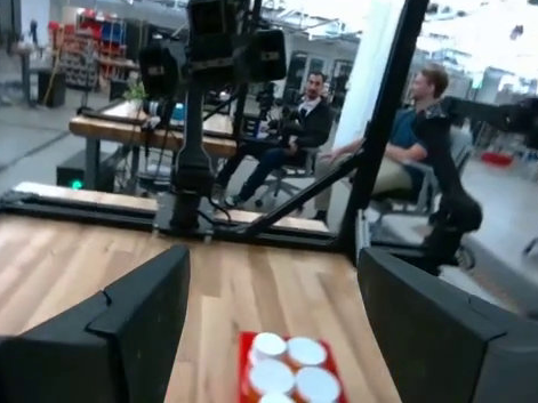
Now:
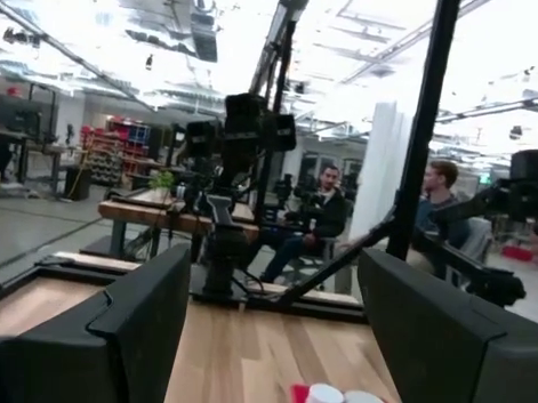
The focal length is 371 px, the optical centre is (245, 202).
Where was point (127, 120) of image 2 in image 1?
[99, 14]
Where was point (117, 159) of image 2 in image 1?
[92, 60]
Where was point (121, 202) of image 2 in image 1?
[93, 118]
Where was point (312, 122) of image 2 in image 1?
[302, 18]
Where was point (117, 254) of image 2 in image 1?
[93, 171]
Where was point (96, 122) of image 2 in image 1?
[65, 17]
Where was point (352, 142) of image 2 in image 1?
[344, 41]
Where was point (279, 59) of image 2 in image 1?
out of view
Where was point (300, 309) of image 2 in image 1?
[267, 240]
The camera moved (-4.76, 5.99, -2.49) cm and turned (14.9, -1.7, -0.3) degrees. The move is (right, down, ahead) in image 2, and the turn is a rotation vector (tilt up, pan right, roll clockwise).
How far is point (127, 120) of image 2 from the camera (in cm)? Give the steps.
Same point in image 1: (99, 14)
Lens distortion: small
With the camera's turn undone = (99, 14) rotated by (-14.9, 1.7, 0.3) degrees = (124, 124)
Shift in y = 124 − 120 = 4 px, too small to triangulate
Depth ≈ 513.5 cm
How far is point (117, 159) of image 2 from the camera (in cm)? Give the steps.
Same point in image 1: (92, 60)
Lens distortion: small
With the camera's turn undone = (92, 60) rotated by (-14.9, 1.7, 0.3) degrees = (114, 163)
Shift in y = 163 − 159 = 4 px, too small to triangulate
Depth ≈ 506.3 cm
